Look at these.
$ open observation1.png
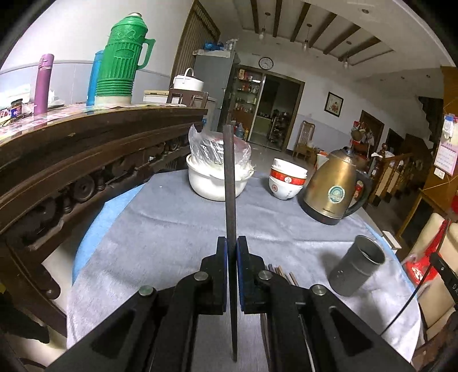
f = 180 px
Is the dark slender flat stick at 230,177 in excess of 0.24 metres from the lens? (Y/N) N.
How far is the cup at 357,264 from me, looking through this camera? 0.22 metres.
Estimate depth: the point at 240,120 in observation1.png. 4.18 metres.
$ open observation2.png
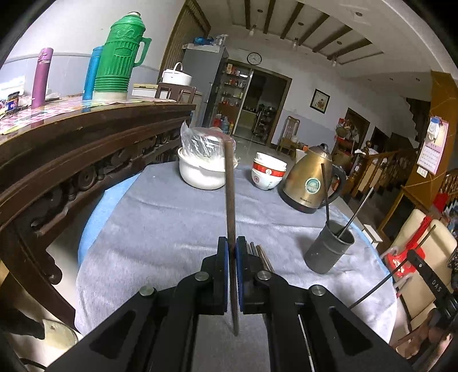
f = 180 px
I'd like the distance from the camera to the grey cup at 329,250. 0.30 metres.
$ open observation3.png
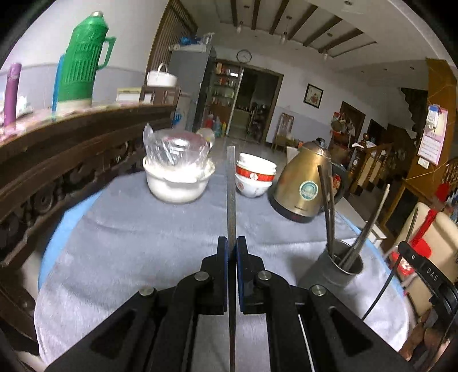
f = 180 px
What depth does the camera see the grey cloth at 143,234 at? 0.30 metres.
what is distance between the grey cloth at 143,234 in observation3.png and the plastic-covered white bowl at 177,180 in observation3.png 0.13 metres.
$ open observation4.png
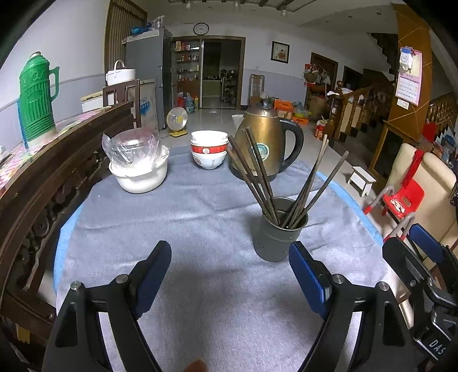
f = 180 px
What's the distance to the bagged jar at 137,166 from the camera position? 0.38 metres.
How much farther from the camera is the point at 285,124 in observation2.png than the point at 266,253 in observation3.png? 3.90 metres.
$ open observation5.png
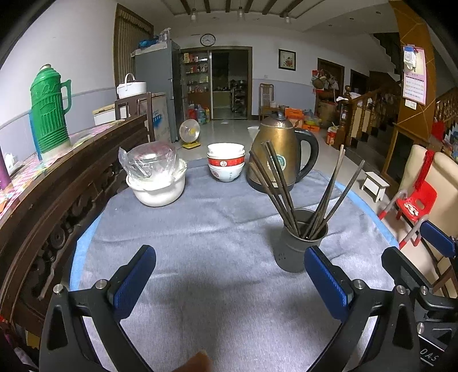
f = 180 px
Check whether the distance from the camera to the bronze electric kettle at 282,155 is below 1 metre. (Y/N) Y.
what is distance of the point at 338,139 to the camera 2.66 metres.
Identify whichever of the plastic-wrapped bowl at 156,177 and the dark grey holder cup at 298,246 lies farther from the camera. The plastic-wrapped bowl.
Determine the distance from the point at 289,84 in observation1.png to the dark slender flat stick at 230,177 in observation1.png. 5.01 metres.
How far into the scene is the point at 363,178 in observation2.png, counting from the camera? 2.51 metres.
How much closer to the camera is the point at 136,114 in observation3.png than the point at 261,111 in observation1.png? 3.99 metres.
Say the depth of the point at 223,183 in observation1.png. 0.40 metres.
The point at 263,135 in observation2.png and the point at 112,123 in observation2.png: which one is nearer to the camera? The point at 112,123 in observation2.png.
